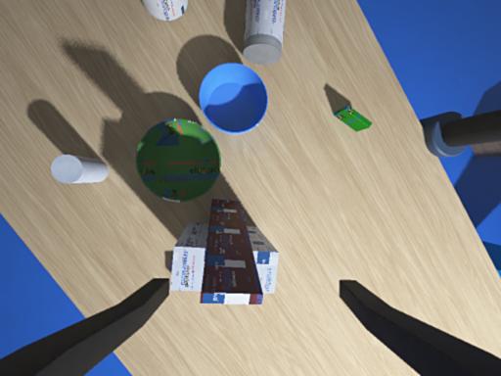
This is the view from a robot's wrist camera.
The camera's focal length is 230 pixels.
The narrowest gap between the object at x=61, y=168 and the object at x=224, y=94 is 179 mm.
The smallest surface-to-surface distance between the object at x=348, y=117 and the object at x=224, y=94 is 139 mm.
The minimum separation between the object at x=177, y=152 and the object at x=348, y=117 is 228 mm.
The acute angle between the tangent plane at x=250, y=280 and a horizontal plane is 77 degrees.
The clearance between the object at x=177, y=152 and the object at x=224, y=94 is 11 mm.
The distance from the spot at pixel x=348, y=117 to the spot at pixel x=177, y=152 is 309 mm.
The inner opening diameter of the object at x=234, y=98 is 105 mm.
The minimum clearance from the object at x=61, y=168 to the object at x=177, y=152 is 58 mm.
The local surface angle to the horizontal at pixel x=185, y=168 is 0 degrees.
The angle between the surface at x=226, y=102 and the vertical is 90 degrees.
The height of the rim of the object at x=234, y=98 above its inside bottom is 44 mm.
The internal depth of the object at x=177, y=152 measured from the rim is 35 mm.
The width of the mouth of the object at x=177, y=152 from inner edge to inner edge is 124 mm.
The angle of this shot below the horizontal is 81 degrees.
